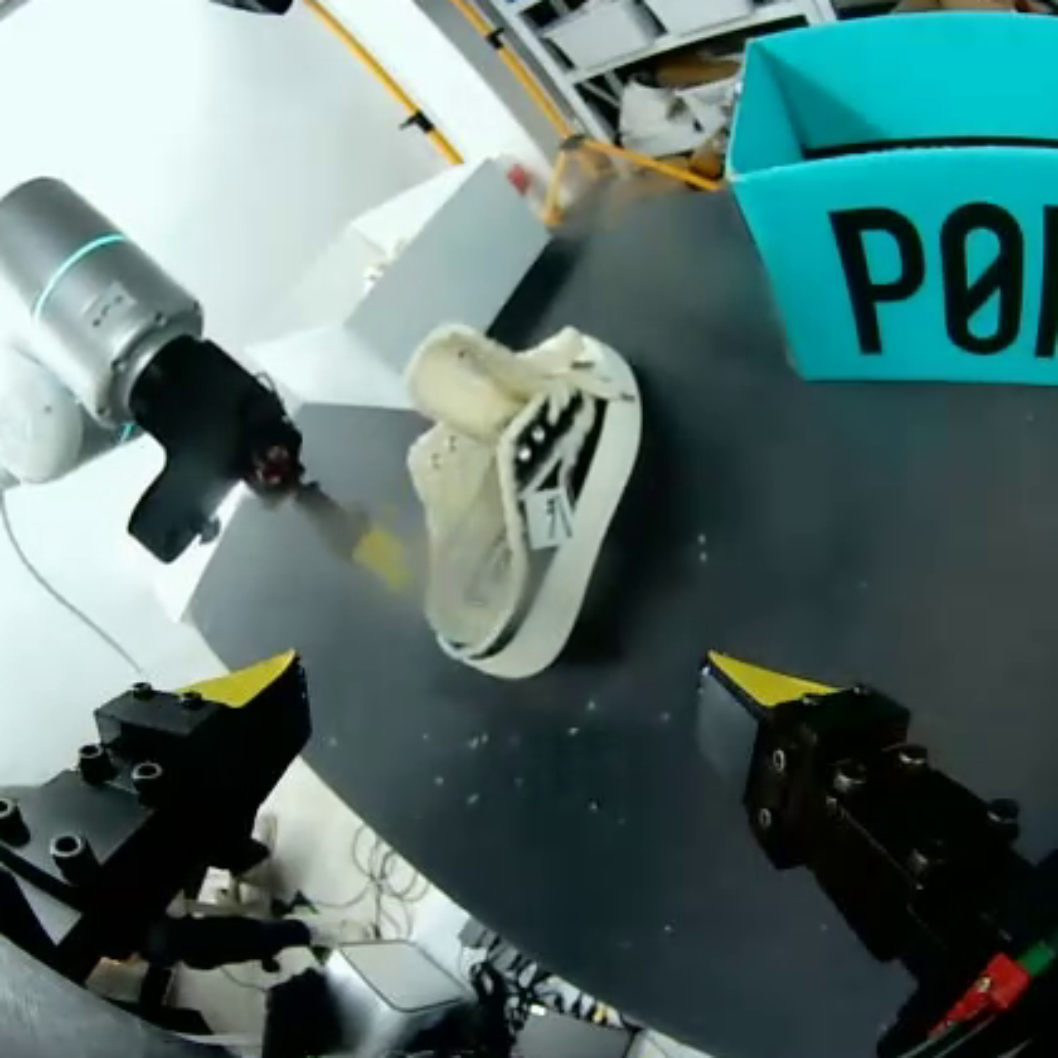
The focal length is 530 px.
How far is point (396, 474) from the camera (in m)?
0.54
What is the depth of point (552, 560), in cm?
31.5
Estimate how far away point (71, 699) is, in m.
1.18
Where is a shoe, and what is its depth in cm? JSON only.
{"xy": [515, 487], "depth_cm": 29.8}
